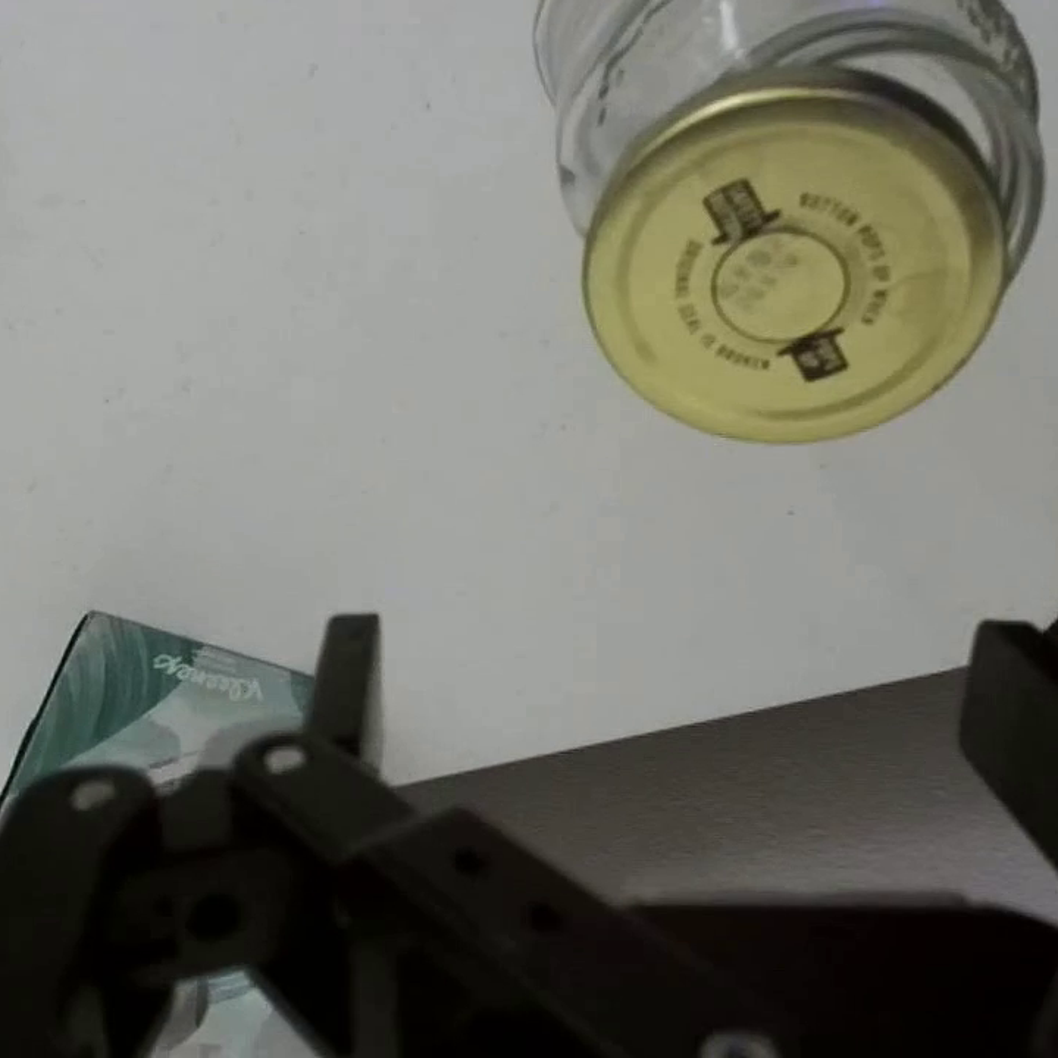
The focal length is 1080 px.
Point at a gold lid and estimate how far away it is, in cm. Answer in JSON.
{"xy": [795, 252], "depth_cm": 17.6}
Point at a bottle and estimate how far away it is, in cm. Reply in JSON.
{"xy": [803, 137], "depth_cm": 16.4}
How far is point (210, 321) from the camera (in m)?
0.375
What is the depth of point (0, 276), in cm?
36.5
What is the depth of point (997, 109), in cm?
17.9
